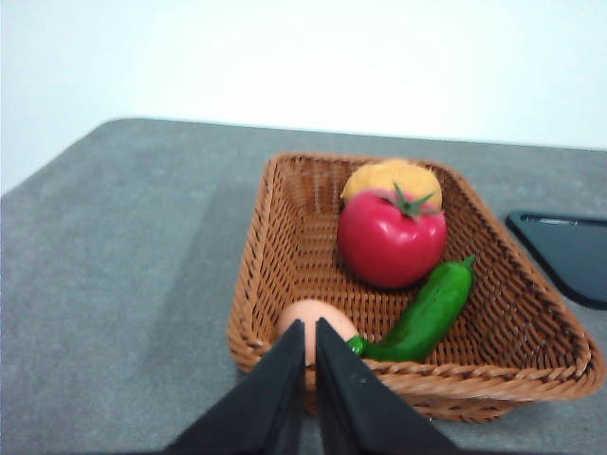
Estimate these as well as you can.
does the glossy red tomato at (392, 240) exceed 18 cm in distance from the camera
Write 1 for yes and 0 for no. 1
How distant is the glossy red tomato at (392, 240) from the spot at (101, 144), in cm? About 46.7 cm.
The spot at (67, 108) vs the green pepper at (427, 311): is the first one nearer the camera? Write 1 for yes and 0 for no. 0
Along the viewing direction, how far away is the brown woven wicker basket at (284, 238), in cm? Approximately 35.3 cm.
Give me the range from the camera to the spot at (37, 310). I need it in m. Around 0.305 m.
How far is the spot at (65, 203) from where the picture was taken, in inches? Maybe 17.4 in.
